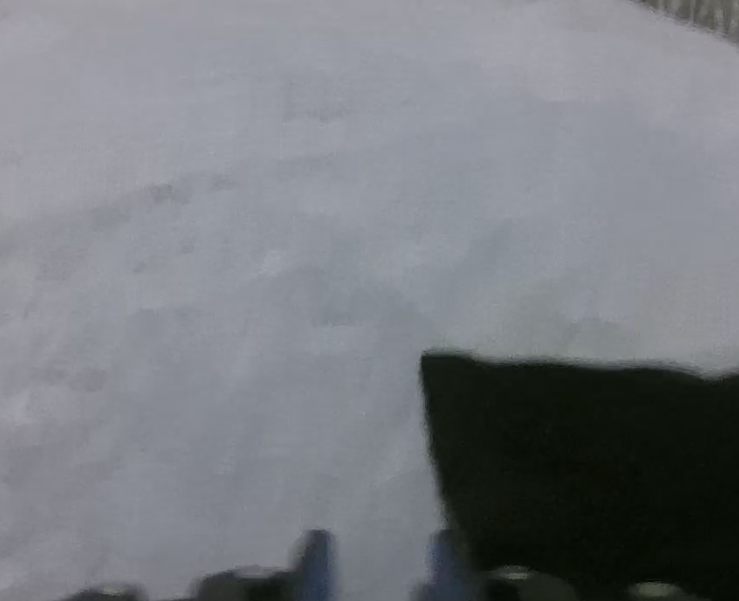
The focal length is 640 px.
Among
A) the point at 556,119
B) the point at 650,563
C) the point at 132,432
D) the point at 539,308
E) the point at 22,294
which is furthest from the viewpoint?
the point at 556,119

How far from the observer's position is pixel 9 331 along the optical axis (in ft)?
0.690

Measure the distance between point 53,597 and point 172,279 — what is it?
0.134 meters

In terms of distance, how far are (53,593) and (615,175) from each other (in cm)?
37.0

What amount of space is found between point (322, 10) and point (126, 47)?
0.212 metres

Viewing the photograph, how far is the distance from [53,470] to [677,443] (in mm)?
204

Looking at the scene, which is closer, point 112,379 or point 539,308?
point 112,379

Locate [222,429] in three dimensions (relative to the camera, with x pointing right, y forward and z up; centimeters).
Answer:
(-4.5, 19.0, -3.8)

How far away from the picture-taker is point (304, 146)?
0.344 meters

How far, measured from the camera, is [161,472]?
0.572 feet

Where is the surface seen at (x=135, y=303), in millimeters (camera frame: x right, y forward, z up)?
(-87, 230, 1)

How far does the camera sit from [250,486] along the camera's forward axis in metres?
0.175

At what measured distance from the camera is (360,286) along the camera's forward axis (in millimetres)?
254

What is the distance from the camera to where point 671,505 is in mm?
181

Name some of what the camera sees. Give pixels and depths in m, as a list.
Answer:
- flat black cloth garment [689, 475]: 0.191 m

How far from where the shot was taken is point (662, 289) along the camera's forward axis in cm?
28.5

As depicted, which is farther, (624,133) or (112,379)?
(624,133)

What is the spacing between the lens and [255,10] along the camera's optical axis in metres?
0.573
